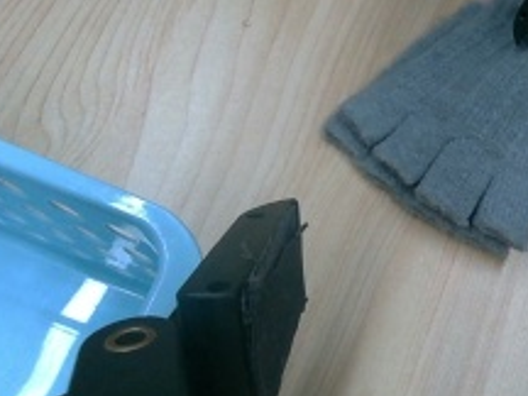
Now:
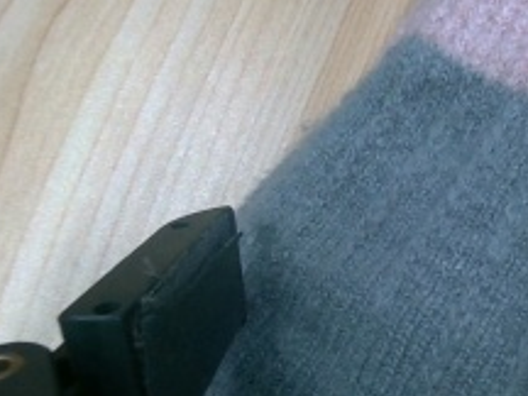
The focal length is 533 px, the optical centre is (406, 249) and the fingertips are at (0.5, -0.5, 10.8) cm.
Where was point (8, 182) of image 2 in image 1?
[290, 19]
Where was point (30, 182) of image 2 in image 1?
[301, 20]
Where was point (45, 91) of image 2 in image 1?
out of view
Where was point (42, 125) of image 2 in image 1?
out of view
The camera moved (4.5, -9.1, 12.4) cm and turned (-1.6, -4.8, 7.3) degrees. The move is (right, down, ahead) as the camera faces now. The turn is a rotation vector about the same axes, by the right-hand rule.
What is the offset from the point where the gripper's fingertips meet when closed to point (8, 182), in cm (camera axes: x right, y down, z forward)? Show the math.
Same point in image 1: (290, 19)
Lens distortion: small
With the camera's turn undone = (290, 19) rotated by (1.6, 4.8, -7.3) degrees = (306, 19)
Disparity in x = 306 − 8 = 298 px
Pixels from centre = 306 − 406 = -100 px
Depth = (focal length × move right − pixels from centre × move ahead) / disparity = (533 × 4.5 − (-100) × 12.4) / 298 = (2398.5 − (-1240)) / 298 = 3638.5 / 298 = 12.2 cm
Right of the camera = (x − centre x) × depth / focal length = (8 − 406) × 12.2 / 533 = -9.1 cm
Down from the camera = (y − centre y) × depth / focal length = (182 − 249) × 12.2 / 533 = -1.5 cm
From the fingertips = (right, down, depth) − fingertips = (-9.1, -1.5, 12.2) − (0.5, -0.5, 10.8) = (-9.6, -1.0, 1.4) cm
Is that point where the fingertips would close? no
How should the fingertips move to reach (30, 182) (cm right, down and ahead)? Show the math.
Same point in image 1: (301, 20)
Lens distortion: small
With the camera's turn undone = (301, 20) rotated by (1.6, 4.8, -7.3) degrees = (317, 18)
Disparity in x = 317 − 30 = 287 px
Pixels from centre = 317 − 406 = -89 px
Depth = (focal length × move right − pixels from centre × move ahead) / disparity = (533 × 4.5 − (-89) × 12.4) / 287 = (2398.5 − (-1103.6)) / 287 = 3502.1 / 287 = 12.2 cm
Right of the camera = (x − centre x) × depth / focal length = (30 − 406) × 12.2 / 533 = -8.6 cm
Down from the camera = (y − centre y) × depth / focal length = (182 − 249) × 12.2 / 533 = -1.5 cm
From the fingertips = (right, down, depth) − fingertips = (-8.6, -1.5, 12.2) − (0.5, -0.5, 10.8) = (-9.1, -1.0, 1.4) cm
Is that point where the fingertips would close? no
